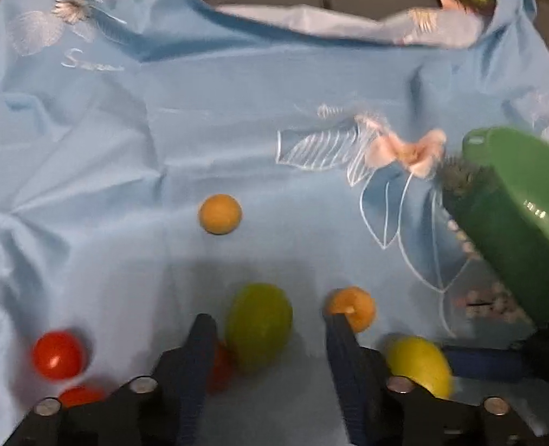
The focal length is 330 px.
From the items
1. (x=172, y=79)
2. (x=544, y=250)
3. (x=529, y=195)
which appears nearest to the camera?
(x=544, y=250)

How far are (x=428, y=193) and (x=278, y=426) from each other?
0.184m

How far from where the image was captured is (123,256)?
0.632 feet

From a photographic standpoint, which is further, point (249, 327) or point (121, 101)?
point (121, 101)

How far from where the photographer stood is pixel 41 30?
297 mm

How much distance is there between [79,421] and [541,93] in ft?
2.739

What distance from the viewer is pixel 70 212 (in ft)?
0.611

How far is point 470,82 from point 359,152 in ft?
1.491

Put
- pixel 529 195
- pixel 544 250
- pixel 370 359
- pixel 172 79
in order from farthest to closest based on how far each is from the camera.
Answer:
pixel 172 79 → pixel 529 195 → pixel 544 250 → pixel 370 359

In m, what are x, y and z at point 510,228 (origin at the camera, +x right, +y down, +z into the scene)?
(0.143, 0.002, 0.166)

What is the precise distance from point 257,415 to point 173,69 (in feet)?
1.279

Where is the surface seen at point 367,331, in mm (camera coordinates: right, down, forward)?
(55, 63, 183)

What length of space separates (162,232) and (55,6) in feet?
1.217

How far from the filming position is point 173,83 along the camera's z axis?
347mm

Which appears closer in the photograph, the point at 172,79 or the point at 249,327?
the point at 249,327

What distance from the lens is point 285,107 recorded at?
332 mm

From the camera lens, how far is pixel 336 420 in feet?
0.479

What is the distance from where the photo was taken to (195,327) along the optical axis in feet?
0.346

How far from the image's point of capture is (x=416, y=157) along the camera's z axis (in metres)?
0.256

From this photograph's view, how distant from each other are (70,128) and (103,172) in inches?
4.15

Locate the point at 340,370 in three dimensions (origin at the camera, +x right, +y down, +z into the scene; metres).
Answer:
(0.019, 0.043, 0.090)

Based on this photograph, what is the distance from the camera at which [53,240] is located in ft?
0.593

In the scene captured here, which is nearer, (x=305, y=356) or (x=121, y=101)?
(x=305, y=356)
